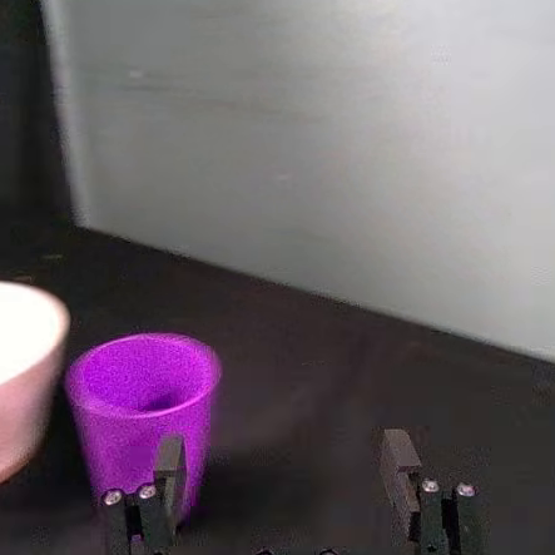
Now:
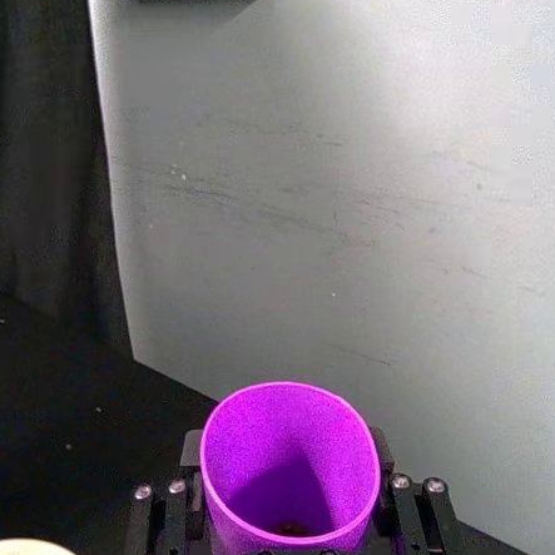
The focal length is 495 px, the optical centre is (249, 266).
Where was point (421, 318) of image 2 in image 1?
[369, 191]
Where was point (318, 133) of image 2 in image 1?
[268, 12]
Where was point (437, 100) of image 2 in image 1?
out of view
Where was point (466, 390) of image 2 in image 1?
[411, 257]
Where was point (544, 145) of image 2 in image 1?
[477, 3]
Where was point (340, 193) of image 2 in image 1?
[290, 72]
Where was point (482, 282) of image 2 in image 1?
[424, 146]
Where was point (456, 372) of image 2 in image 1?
[402, 240]
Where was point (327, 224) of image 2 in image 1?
[279, 106]
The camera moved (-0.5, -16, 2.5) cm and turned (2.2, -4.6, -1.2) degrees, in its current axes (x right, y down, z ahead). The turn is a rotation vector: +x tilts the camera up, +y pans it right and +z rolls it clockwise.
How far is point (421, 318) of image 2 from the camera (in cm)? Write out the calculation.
Same point in image 1: (369, 191)
Lens distortion: small
Corrected for the turn = (369, 191) rotated by (-2.2, 4.6, 1.2) degrees = (413, 212)
Parallax in y = 212 - 318 = -106 px
Pixels from centre = 212 - 266 = -54 px
Depth = (focal length * move down - pixels from centre * move ahead) / parallax = (495 * (-16) - (-54) * 2.5) / (-106) = (-7920 - (-135)) / (-106) = -7785 / (-106) = 73.4 cm
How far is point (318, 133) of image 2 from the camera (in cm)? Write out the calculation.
Same point in image 1: (268, 12)
Lens distortion: small
Corrected for the turn = (268, 12) rotated by (-2.2, 4.6, 1.2) degrees = (312, 35)
Parallax in y = 35 - 133 = -98 px
Pixels from centre = 35 - 266 = -231 px
Depth = (focal length * move down - pixels from centre * move ahead) / parallax = (495 * (-16) - (-231) * 2.5) / (-98) = (-7920 - (-577.5)) / (-98) = -7342.5 / (-98) = 74.9 cm
